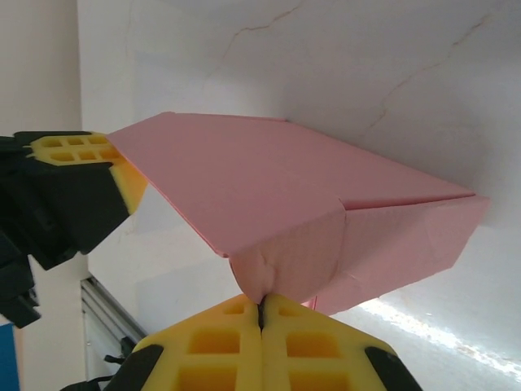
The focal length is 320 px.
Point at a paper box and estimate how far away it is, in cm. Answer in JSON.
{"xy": [317, 219], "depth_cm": 9.6}
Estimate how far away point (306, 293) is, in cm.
10.7
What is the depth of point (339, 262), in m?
0.112
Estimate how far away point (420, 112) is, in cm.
18.9
